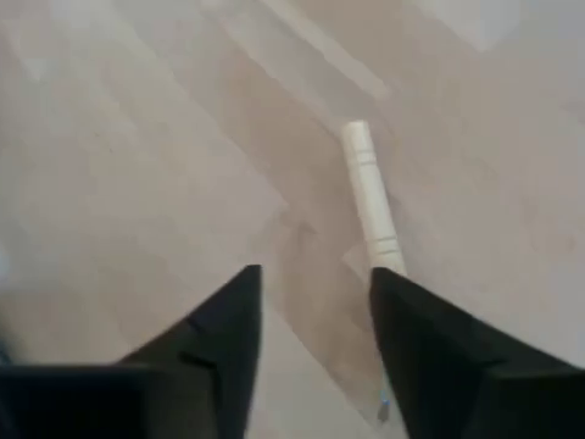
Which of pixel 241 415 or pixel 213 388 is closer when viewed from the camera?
pixel 213 388

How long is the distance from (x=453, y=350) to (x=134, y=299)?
0.774 feet

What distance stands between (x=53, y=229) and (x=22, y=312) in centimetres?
6.4

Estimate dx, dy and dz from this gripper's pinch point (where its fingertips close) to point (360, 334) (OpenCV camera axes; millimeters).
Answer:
(28, 44, 106)

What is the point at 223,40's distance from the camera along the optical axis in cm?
27.9

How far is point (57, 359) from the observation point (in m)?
0.27

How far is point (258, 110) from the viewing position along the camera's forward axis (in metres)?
0.26

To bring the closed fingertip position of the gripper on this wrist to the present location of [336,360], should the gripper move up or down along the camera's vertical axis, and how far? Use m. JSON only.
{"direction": "down", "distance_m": 0.059}

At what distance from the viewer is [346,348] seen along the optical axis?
216mm

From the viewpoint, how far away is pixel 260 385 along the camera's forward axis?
0.23m

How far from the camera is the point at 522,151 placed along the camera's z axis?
210mm

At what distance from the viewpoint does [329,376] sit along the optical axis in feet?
0.71

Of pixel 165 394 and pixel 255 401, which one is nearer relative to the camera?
pixel 165 394

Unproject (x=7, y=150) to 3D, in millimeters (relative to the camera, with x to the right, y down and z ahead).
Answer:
(-237, -57, 321)

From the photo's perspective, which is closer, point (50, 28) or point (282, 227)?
point (282, 227)

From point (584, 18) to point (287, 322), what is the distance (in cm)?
23.2

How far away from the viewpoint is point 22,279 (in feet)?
0.95

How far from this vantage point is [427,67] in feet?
0.77

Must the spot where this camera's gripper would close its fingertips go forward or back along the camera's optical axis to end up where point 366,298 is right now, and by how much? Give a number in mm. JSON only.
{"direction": "forward", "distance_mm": 109}

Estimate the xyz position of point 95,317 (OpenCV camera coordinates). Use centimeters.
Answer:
(-13.4, 6.7, 26.5)

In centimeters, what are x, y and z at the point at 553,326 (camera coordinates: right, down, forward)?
(12.5, 5.1, 19.1)

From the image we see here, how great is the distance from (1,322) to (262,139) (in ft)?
0.78

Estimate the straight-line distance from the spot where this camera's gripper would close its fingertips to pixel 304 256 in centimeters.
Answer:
12.3

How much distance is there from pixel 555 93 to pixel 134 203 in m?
0.26

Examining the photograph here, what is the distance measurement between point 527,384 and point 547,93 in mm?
213

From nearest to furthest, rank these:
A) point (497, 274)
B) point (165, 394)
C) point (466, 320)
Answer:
point (165, 394) → point (466, 320) → point (497, 274)

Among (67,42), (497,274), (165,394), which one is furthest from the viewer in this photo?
(67,42)
